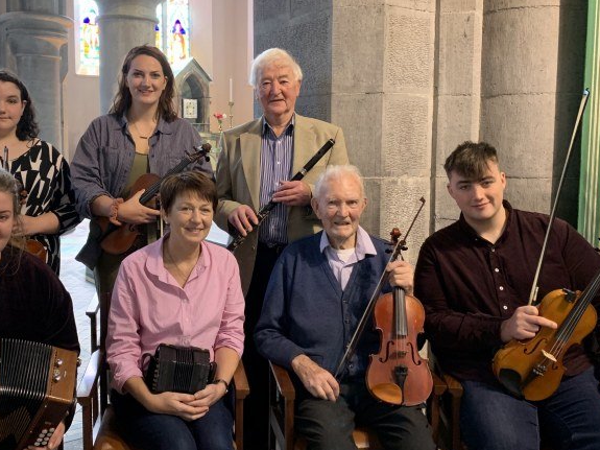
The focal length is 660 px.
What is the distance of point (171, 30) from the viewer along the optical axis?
46.4ft

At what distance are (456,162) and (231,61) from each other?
1294 centimetres

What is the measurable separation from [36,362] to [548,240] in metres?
1.66

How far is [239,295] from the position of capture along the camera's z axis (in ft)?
7.42

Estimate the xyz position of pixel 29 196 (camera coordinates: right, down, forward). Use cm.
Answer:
(-105, -11, 251)

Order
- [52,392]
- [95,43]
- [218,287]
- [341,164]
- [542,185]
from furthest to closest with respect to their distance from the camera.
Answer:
[95,43] → [542,185] → [341,164] → [218,287] → [52,392]

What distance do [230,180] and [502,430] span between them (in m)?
1.36

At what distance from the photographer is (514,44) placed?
3044mm

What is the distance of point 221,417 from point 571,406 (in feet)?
3.53

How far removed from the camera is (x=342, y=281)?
2.30 meters

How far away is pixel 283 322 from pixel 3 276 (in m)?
0.93

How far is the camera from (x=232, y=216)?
8.08 feet

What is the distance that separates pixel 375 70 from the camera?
2865 mm

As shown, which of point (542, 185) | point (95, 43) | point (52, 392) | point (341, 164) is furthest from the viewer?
point (95, 43)

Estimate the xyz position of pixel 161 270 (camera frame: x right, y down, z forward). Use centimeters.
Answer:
(-45, 15, 212)

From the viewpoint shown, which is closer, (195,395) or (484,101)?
(195,395)

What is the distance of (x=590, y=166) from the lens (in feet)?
10.1

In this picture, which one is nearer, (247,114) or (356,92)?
(356,92)

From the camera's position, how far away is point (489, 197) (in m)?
2.22

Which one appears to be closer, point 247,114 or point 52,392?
point 52,392

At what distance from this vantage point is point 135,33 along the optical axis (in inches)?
228

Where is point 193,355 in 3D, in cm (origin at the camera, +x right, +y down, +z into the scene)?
(-33, 40, 202)

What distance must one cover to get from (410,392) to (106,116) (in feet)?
5.02
